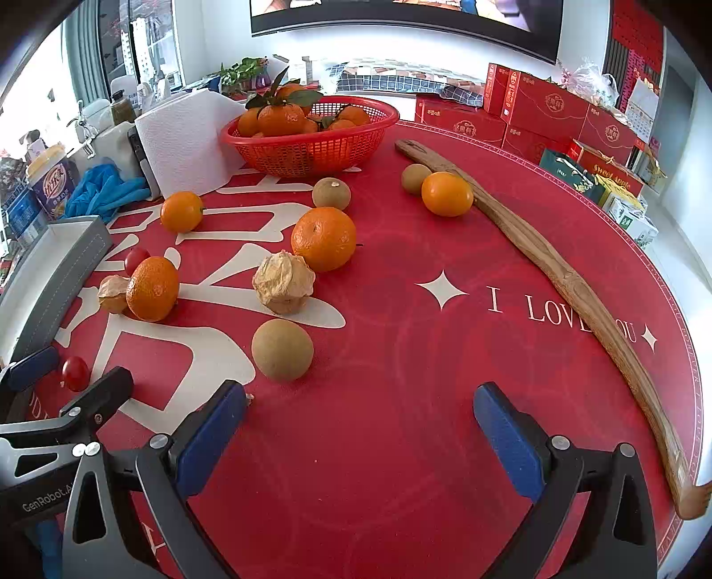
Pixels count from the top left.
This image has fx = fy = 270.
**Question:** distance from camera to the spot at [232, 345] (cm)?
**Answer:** Roughly 12.7 centimetres.

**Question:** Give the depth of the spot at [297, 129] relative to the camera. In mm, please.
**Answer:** Its depth is about 196 millimetres.

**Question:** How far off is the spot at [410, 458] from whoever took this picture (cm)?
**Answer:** About 9.7 centimetres from the camera.

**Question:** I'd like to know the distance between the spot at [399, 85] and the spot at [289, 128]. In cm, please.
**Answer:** Roughly 131.6 centimetres.

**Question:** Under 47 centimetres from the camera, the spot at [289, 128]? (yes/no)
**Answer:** Yes.

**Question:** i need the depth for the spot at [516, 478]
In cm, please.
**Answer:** About 6.4 centimetres from the camera.

